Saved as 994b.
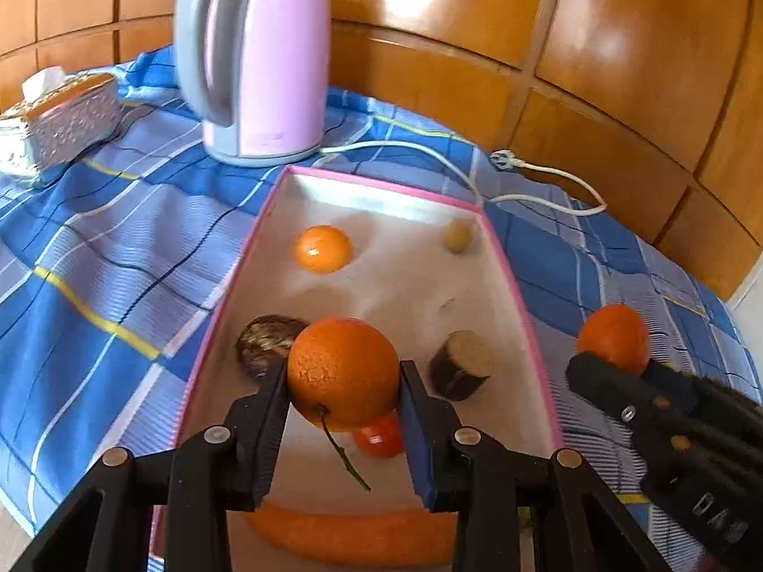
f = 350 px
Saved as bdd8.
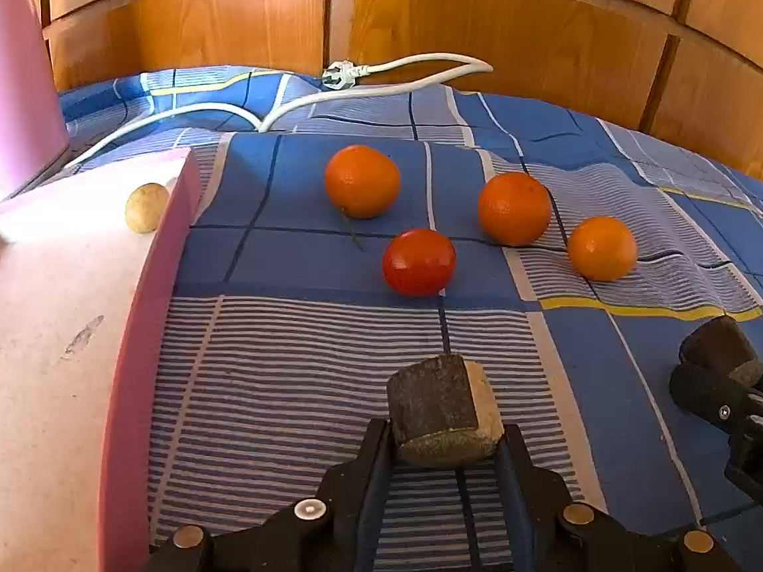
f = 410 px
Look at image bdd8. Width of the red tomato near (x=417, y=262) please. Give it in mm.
Roughly 30 mm.
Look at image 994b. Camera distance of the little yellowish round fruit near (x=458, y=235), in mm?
Somewhere near 286 mm.
